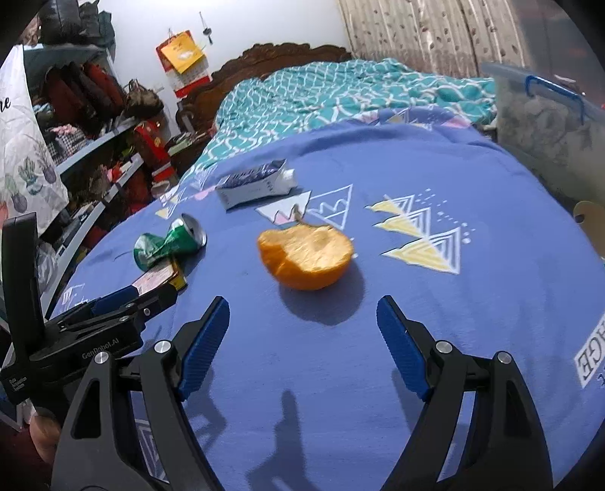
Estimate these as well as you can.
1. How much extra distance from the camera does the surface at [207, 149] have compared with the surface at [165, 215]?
about 47.1 cm
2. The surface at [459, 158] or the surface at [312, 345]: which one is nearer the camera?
the surface at [312, 345]
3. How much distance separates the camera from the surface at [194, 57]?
about 151.8 cm
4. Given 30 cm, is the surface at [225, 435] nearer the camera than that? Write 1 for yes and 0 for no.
1
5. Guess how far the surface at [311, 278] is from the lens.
about 17.7 cm
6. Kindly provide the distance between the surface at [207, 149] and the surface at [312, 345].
about 102.3 cm
